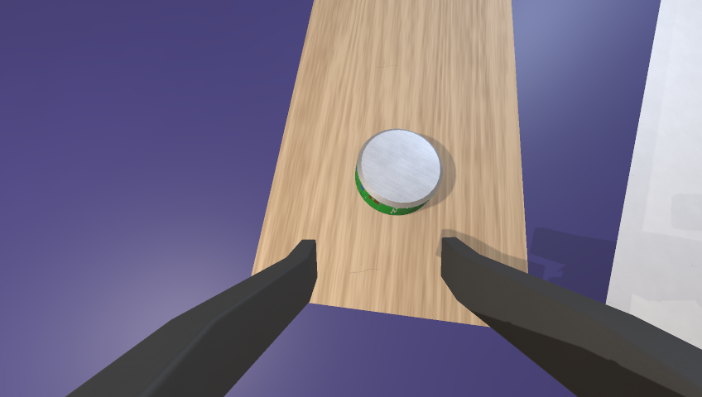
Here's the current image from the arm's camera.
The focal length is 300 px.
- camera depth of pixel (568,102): 0.365 m
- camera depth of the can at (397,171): 0.285 m
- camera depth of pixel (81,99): 0.329 m
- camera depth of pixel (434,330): 0.275 m
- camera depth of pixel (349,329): 0.271 m
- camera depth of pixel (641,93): 0.377 m
